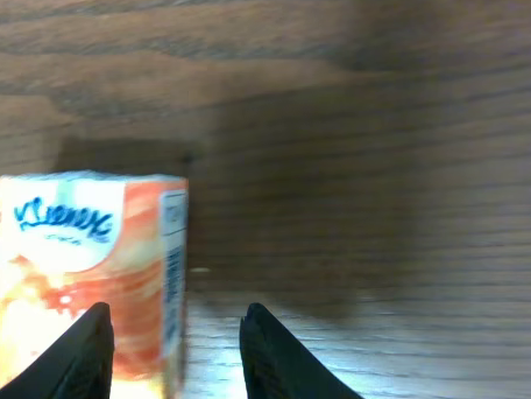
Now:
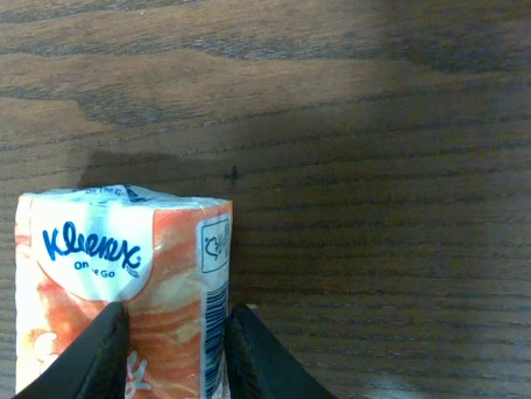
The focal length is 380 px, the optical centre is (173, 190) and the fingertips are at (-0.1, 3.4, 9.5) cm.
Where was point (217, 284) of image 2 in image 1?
[176, 243]
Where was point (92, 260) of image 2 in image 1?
[60, 229]
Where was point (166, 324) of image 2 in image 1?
[131, 284]
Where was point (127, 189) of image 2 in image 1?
[95, 171]
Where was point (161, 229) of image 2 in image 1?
[129, 198]
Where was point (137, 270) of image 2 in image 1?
[106, 236]
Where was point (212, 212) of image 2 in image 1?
[173, 186]
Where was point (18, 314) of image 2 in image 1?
out of view
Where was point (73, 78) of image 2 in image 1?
[44, 75]
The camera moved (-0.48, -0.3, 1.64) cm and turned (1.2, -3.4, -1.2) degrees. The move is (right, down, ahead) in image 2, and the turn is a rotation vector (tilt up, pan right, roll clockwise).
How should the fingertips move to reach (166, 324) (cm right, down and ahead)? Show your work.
Same point in image 1: (131, 284)
Lens distortion: small
With the camera's turn undone = (131, 284) rotated by (-1.2, 3.4, 1.2) degrees = (151, 291)
Shift in y = 291 - 324 = -33 px
Pixels from centre = 291 - 190 = 101 px
Depth = (focal length × move down - pixels from centre × move ahead) / shift = (380 × (-0.3) - 101 × 1.64) / (-33) = (-114 - 165.64) / (-33) = -279.64 / (-33) = 8.5 cm
Right of the camera = (x - centre x) × depth / focal length = (166 - 173) × 8.5 / 380 = -0.2 cm
Down from the camera = (y - centre y) × depth / focal length = (324 - 190) × 8.5 / 380 = 3.0 cm
From the fingertips = (right, down, depth) - fingertips = (-0.2, 3.0, 8.5) - (-0.1, 3.4, 9.5) = (-0.1, -0.4, -1.0) cm
If I closed now, would that point be between the fingertips? yes
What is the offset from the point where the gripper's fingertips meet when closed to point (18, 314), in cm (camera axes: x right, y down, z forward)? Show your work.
Same point in image 1: out of view, so can't triangulate
Depth ≈ 9.6 cm
Right of the camera = (x - centre x) × depth / focal length = (18 - 173) × 9.6 / 380 = -3.9 cm
Down from the camera = (y - centre y) × depth / focal length = (314 - 190) × 9.6 / 380 = 3.1 cm
From the fingertips = (right, down, depth) - fingertips = (-3.9, 3.1, 9.6) - (-0.1, 3.4, 9.5) = (-3.8, -0.3, 0.1) cm
If I closed now, would that point be between the fingertips? maybe
